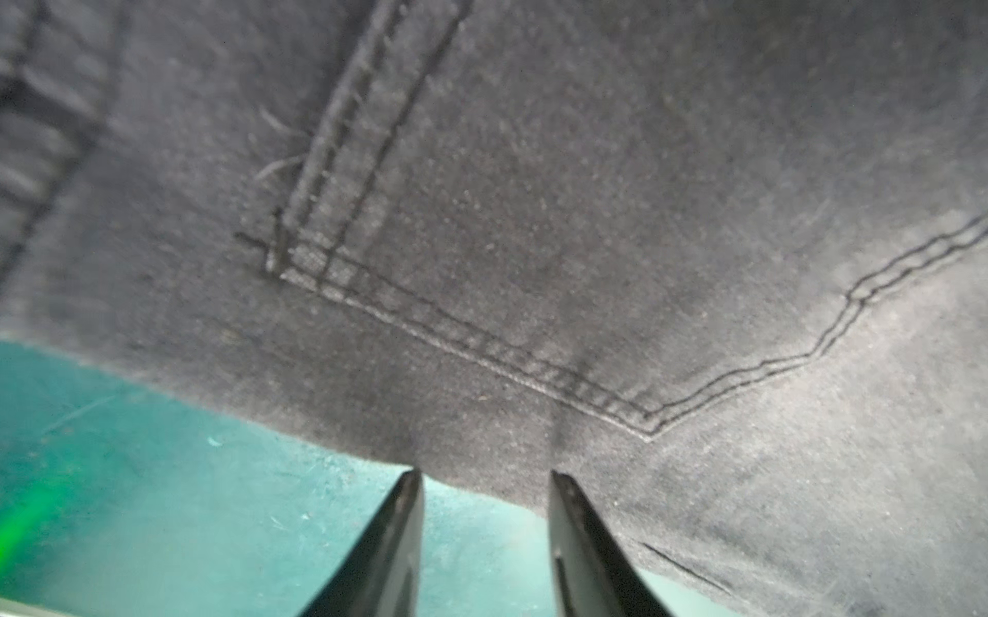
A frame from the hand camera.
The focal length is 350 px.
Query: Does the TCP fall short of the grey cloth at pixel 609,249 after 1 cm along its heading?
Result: Yes
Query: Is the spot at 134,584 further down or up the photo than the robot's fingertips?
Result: Down
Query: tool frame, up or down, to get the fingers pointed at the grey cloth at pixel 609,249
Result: Up
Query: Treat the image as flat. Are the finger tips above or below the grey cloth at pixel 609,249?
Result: Below
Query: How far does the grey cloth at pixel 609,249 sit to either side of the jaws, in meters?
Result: Right by 0.030 m
